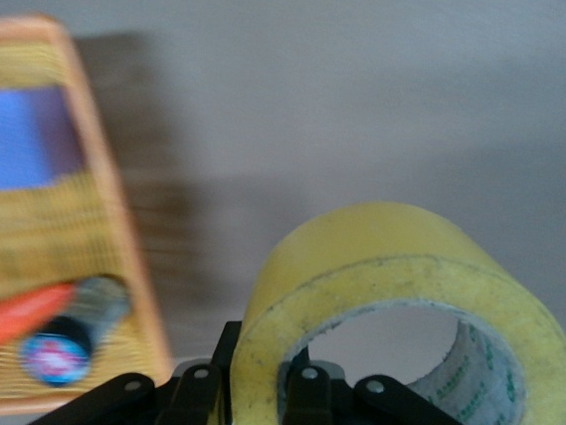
Work out how far pixel [55, 365] is from pixel [153, 288].
[a] 10 cm
[b] 16 cm
[a] 10 cm

distance from camera to pixel [153, 288]?
[a] 64 cm
[b] 18 cm
[c] 34 cm
[d] 120 cm
[c] 34 cm

From the camera's point of view, is pixel [55, 365] or pixel [68, 278] farther away?
[a] pixel [68, 278]
[b] pixel [55, 365]
[a] pixel [68, 278]

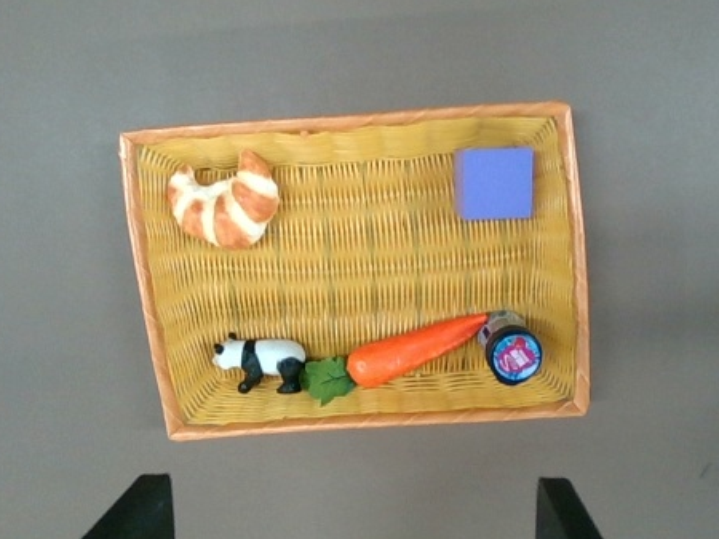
Work out how far pixel [702, 122] is from pixel [675, 456].
[a] 19 cm
[b] 10 cm
[c] 34 cm
[d] 62 cm
[c] 34 cm

distance from camera to pixel [675, 456]?
[a] 62 cm
[b] 117 cm
[c] 219 cm
[a] 62 cm

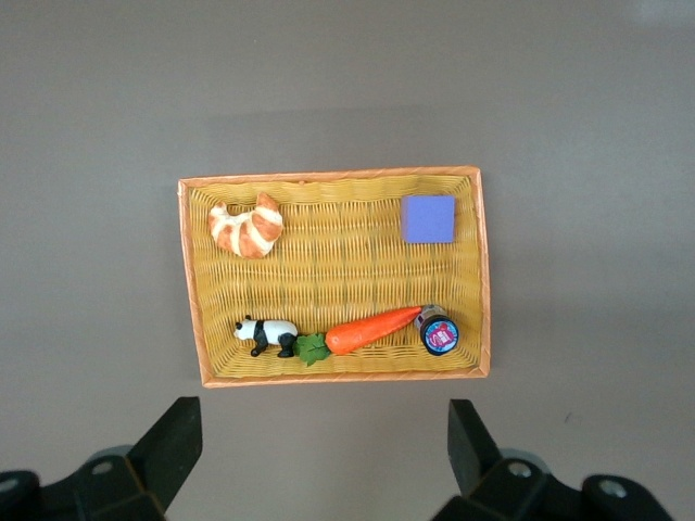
Work out how far pixel [446, 241] is from pixel [99, 154].
[a] 20 cm
[b] 51 cm
[c] 32 cm
[b] 51 cm

distance from camera to pixel [446, 241]?
[a] 91 cm
[b] 55 cm
[b] 55 cm

